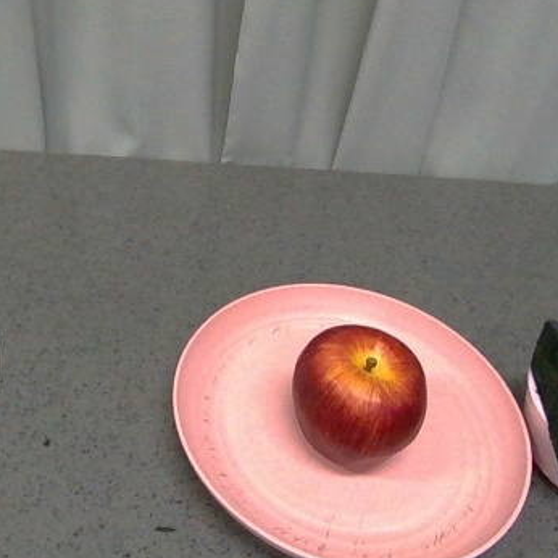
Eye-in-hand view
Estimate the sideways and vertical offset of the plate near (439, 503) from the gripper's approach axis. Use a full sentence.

Aligning the claw with the plate near (439, 503) in the gripper's frame takes 13.4 cm right and 27.2 cm down.

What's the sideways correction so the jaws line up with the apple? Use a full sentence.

Relative to the jaws, the side-to-side position of the apple is 8.0 cm right.

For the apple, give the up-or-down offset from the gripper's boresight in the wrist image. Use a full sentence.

On the wrist cam picture, the apple is away from where the fingers aim, vertically, by 19.7 cm down.

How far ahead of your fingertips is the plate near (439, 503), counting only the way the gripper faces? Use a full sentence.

Along where the gripper points, the separation between its tips and the plate near (439, 503) is 16.9 cm.

